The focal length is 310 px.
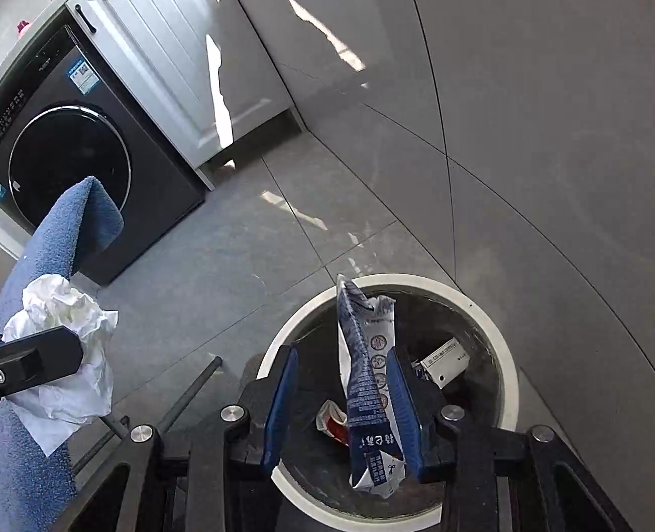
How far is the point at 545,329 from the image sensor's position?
298 mm

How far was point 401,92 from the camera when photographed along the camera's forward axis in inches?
12.09

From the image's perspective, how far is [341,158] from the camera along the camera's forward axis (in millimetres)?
836

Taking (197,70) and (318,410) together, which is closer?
(318,410)

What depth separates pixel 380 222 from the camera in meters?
0.690

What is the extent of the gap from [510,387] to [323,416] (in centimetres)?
21.9

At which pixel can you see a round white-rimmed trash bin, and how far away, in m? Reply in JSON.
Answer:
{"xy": [507, 363], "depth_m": 0.217}

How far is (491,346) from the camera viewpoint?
23.6 cm

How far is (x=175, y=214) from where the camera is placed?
3.221ft

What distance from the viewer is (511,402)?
201mm

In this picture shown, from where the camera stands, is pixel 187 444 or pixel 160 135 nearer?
pixel 187 444

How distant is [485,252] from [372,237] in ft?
1.101

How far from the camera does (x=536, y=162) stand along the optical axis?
0.602 ft

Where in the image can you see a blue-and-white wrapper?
(366,379)

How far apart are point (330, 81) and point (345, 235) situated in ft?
1.132

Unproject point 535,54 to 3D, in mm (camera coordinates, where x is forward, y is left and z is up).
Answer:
(119, -120, 127)

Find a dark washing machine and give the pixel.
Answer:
[70, 168]

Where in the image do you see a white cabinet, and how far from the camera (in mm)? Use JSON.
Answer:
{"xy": [171, 42], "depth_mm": 616}

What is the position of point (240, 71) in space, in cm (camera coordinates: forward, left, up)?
(77.8, 26.9, 58.9)

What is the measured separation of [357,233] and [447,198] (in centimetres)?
33.0

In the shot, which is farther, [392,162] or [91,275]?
[91,275]
